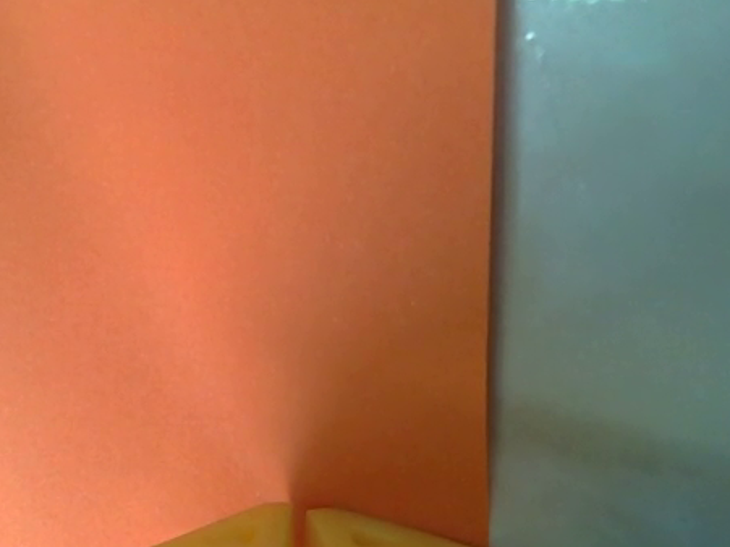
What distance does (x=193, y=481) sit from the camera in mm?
94

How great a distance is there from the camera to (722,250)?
50 millimetres

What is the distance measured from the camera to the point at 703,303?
0.172 feet

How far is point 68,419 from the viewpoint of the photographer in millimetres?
105

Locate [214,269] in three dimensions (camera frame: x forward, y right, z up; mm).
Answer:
(78, -19, 0)

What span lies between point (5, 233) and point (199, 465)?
0.048 m

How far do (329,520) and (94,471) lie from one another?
0.050 m

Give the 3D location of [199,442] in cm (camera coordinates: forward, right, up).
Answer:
(9.0, -2.4, -2.5)

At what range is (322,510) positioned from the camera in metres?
0.085

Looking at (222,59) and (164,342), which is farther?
(164,342)

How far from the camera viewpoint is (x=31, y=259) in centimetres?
9.5

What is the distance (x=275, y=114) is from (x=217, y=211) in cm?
1.5

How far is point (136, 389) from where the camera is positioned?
93 millimetres

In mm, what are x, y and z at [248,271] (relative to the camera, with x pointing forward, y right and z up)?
(75, -14, 0)

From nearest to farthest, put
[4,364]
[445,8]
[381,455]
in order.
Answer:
1. [445,8]
2. [381,455]
3. [4,364]

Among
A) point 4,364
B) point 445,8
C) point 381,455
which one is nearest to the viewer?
point 445,8

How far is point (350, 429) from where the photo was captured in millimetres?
76

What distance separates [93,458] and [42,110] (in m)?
0.059

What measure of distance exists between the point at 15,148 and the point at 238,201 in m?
0.040

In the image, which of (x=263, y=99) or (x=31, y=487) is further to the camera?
(x=31, y=487)

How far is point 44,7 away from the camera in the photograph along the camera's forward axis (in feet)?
0.249

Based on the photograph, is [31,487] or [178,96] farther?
[31,487]
